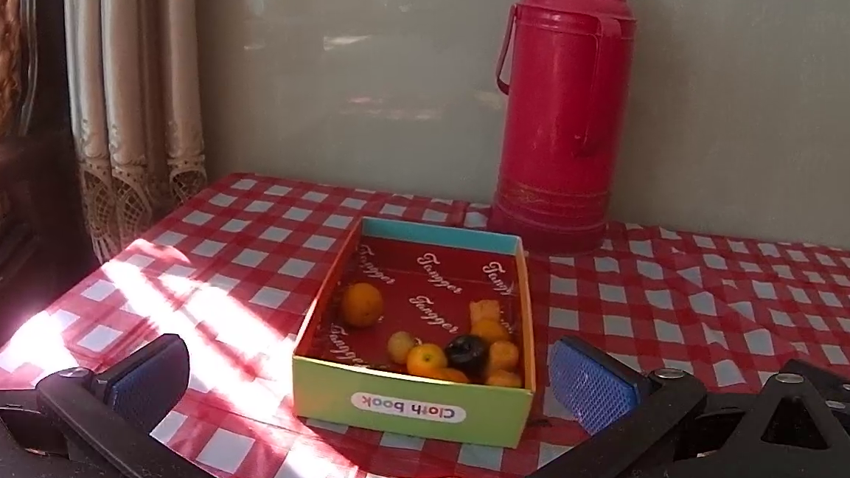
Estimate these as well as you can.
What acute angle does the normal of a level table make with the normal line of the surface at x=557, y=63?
Around 87 degrees

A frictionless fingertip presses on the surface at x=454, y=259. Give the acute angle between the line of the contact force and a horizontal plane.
Around 8 degrees

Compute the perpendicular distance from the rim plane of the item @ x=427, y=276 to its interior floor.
Around 5.3 centimeters

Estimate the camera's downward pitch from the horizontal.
Around 26 degrees

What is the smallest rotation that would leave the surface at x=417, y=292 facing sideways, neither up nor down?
Around 88 degrees

